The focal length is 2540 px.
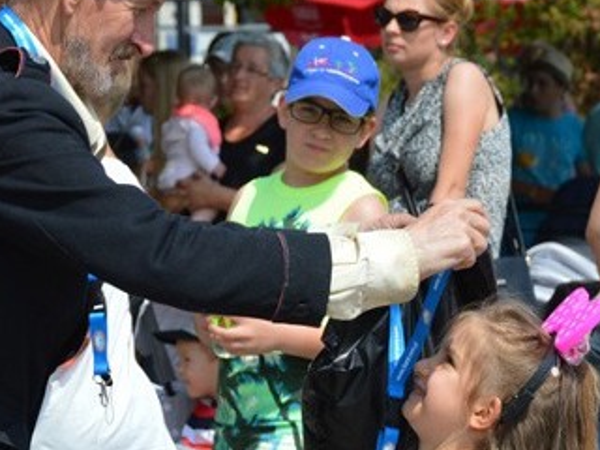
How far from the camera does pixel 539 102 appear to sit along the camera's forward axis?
13185mm

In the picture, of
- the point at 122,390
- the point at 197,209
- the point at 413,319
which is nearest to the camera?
the point at 413,319

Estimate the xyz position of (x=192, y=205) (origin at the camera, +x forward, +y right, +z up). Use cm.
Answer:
(1064, -45, 8)

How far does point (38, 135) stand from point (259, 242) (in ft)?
1.29

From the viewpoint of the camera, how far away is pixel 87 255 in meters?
3.92

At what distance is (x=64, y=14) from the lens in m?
4.18

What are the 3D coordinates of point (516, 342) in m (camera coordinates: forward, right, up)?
(4.54, 0.39, -0.21)

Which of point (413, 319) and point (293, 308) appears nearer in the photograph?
point (293, 308)

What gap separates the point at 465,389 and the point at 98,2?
98 cm

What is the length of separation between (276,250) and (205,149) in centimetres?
766

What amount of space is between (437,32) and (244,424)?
136cm

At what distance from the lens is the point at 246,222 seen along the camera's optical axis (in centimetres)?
615

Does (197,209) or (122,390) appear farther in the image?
(197,209)

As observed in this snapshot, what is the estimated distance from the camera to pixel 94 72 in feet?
13.8

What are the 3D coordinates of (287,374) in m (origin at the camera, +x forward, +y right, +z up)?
(5.97, -0.03, -0.35)

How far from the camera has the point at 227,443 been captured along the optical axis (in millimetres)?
6010

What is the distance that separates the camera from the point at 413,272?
4.09m

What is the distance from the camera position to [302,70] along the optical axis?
19.9ft

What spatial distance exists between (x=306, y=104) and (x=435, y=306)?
1.09 meters

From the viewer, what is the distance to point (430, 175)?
259 inches

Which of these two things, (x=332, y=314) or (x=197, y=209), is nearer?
(x=332, y=314)

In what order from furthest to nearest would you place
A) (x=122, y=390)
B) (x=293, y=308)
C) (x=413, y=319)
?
(x=122, y=390) > (x=413, y=319) > (x=293, y=308)

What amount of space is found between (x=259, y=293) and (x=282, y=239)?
0.36 feet
